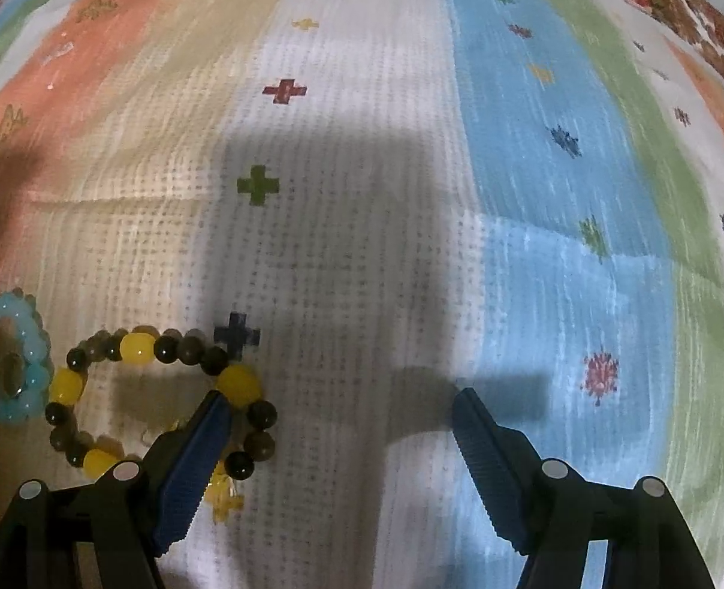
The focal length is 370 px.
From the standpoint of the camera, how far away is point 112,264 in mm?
118

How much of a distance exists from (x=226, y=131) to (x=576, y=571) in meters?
0.179

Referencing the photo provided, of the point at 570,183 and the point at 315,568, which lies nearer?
the point at 315,568

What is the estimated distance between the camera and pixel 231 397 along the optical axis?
4.24 inches

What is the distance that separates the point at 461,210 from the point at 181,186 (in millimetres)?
109

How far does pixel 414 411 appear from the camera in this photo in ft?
0.367

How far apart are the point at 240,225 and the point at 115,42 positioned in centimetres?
18.3

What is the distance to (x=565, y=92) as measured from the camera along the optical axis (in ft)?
0.572

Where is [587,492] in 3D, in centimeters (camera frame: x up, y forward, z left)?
(-4.2, 6.1, -5.0)

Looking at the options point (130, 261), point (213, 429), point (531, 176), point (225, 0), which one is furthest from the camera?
point (225, 0)

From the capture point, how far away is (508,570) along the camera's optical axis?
3.86 inches

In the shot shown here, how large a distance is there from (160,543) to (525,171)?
18.0cm

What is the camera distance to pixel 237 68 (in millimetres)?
152

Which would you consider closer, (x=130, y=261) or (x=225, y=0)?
(x=130, y=261)

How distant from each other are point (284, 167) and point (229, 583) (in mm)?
153

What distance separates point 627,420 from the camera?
0.119m

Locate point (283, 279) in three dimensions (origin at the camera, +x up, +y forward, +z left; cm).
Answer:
(0.5, 12.2, 2.6)

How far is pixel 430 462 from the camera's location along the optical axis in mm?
108

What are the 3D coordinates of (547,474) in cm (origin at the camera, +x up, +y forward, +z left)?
(-4.0, 6.9, -4.2)

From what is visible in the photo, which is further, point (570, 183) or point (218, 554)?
point (570, 183)

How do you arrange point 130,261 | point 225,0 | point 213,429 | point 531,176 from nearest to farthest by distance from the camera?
1. point 213,429
2. point 130,261
3. point 531,176
4. point 225,0

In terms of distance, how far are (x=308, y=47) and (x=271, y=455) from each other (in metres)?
0.188

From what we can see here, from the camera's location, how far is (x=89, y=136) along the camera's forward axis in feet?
0.443
